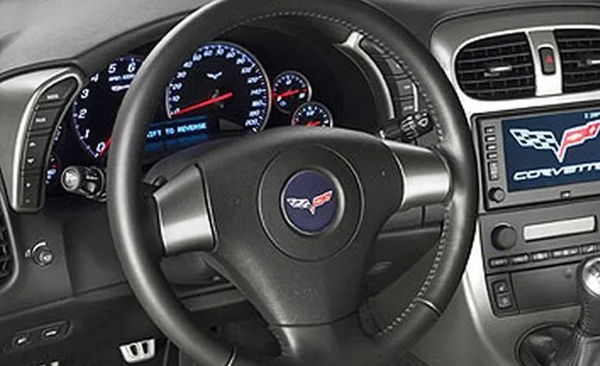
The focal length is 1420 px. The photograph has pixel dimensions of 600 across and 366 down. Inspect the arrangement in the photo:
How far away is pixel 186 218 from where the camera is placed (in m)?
1.58

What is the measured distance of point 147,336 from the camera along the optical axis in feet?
6.37

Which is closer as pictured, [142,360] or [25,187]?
[25,187]

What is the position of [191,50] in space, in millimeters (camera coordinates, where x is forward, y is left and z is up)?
(1556, 119, 145)

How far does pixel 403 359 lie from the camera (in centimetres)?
238

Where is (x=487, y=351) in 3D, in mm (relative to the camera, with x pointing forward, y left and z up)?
(2074, -274, -247)

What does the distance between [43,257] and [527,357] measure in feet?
2.40

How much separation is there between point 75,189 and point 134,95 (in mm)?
191

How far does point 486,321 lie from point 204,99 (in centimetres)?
54

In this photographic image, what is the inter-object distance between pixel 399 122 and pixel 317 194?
0.18 meters

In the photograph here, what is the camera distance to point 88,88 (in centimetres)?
182

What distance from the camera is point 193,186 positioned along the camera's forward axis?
1587 mm

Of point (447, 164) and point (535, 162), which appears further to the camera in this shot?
point (535, 162)

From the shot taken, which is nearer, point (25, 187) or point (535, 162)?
point (25, 187)

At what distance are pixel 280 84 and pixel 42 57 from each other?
0.40m

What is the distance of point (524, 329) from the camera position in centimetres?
210

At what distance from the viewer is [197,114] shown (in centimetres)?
192

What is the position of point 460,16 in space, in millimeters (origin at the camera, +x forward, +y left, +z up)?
(2071, -234, 243)

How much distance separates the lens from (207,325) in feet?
6.51

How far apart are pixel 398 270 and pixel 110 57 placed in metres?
0.55

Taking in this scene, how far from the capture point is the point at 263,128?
1988 mm
